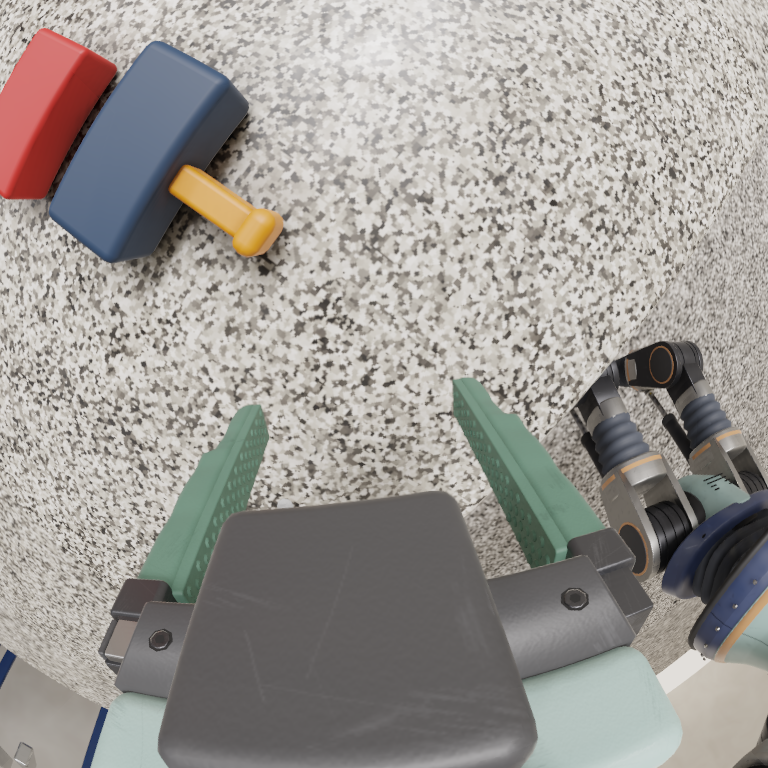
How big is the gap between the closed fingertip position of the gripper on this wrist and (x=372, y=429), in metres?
0.143

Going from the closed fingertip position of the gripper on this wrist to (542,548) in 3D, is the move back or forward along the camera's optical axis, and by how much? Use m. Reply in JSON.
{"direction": "back", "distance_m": 0.087}

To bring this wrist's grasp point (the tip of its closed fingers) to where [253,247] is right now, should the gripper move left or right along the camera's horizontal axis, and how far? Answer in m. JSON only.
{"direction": "left", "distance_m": 0.061}

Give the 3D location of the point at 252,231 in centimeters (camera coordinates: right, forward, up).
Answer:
(-7.2, 20.0, 8.3)

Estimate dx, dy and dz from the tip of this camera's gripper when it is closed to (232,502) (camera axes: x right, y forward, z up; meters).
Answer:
(-0.036, -0.055, -0.026)

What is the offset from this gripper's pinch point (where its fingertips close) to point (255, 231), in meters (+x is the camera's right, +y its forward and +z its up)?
(-0.059, 0.032, 0.094)

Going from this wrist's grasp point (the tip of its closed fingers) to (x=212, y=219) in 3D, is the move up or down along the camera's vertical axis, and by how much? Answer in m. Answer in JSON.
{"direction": "up", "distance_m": 0.105}

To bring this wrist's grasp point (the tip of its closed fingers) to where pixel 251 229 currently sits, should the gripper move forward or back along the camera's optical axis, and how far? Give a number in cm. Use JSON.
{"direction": "forward", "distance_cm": 3.1}

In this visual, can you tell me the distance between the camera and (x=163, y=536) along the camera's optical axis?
0.287 feet

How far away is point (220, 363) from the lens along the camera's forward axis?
27.9 centimetres

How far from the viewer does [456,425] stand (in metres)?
0.313

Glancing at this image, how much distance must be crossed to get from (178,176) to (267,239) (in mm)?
69

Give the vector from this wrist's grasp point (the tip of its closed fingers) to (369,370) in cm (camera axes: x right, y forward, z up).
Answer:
(0.0, 12.2, 2.0)

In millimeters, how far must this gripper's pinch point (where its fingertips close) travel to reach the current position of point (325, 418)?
139

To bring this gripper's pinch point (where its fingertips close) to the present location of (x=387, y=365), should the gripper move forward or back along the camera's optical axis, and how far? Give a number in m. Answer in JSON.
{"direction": "forward", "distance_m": 0.122}

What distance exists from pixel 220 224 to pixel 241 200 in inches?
0.76

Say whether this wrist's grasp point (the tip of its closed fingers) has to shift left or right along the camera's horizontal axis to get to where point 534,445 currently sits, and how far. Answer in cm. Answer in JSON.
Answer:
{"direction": "right", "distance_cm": 5.5}

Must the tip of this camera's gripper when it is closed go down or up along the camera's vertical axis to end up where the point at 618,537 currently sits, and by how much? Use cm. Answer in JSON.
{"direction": "down", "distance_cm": 2.2}

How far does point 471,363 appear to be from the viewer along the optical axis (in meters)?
0.295
